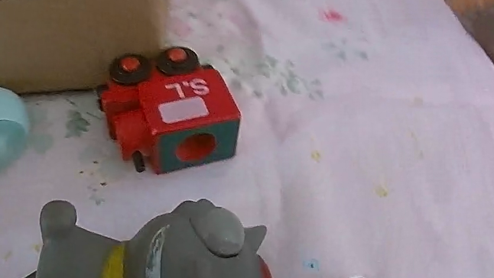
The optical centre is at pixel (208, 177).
Relative to the camera, where is the train? Axes are x right, y down, z forward; units are metres. Answer: (-0.010, -0.023, 0.164)
